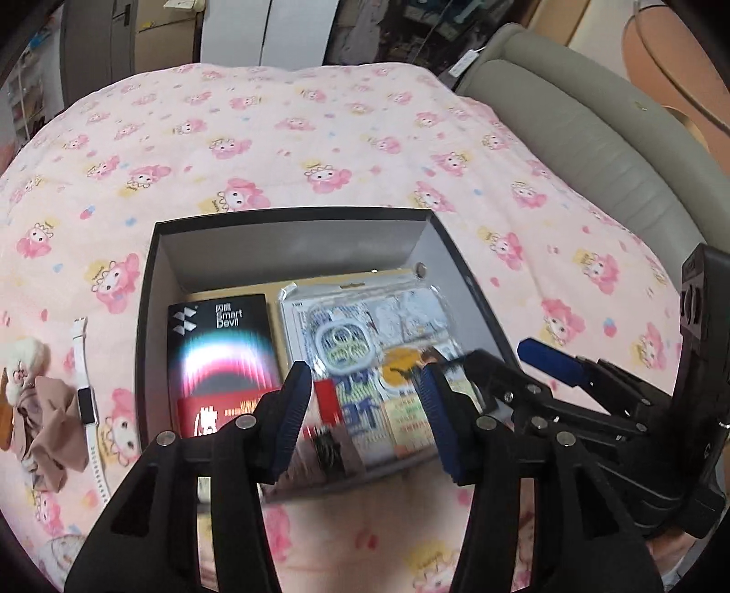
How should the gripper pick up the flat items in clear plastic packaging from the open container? Pinch the packaging gently by an edge and lift it straight up so it clears the container's walls.
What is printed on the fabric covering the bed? Pink cartoon characters
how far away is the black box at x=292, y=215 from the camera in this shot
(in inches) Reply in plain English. Its depth is about 9.8 in.
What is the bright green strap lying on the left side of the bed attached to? The strap is white, not green; it's attached to a small dark rectangular piece.
